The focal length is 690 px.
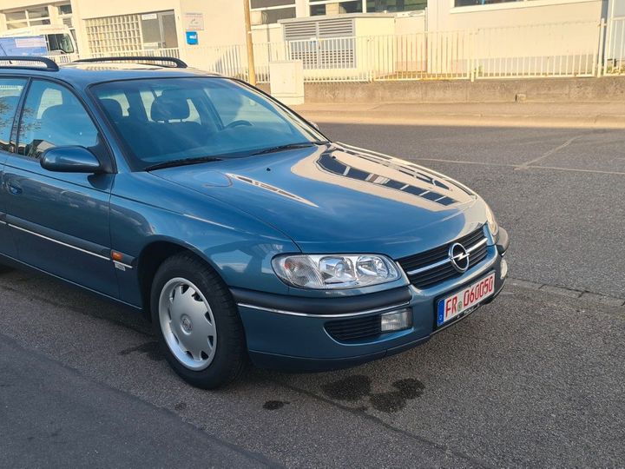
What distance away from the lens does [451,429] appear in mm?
3119

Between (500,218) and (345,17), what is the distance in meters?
12.8

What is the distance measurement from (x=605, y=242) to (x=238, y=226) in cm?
370

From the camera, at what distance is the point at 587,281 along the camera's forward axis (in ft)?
15.9

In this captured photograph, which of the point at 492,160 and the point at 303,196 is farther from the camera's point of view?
the point at 492,160

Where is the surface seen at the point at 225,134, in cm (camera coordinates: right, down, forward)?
(-55, -64, 434)

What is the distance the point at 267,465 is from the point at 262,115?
8.60 ft

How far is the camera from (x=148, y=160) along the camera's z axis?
385cm

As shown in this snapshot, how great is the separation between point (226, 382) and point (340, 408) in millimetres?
591

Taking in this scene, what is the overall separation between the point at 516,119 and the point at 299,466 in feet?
39.0

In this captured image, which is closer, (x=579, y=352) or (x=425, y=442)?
(x=425, y=442)

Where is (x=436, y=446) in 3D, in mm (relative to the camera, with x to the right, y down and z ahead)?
(539, 925, 2993)

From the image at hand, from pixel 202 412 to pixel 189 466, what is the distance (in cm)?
45

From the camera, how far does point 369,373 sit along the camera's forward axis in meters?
3.70

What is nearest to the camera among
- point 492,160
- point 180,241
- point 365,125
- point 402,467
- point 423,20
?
point 402,467

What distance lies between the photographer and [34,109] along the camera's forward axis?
4.51 meters

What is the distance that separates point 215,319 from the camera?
130 inches

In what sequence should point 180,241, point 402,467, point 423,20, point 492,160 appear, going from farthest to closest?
point 423,20 → point 492,160 → point 180,241 → point 402,467

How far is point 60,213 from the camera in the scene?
409cm

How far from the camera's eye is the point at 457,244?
3.41 meters

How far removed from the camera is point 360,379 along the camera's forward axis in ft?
11.9

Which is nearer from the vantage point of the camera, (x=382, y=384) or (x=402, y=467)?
(x=402, y=467)

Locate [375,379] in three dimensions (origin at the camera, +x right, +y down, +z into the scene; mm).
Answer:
(332, 764, 3627)
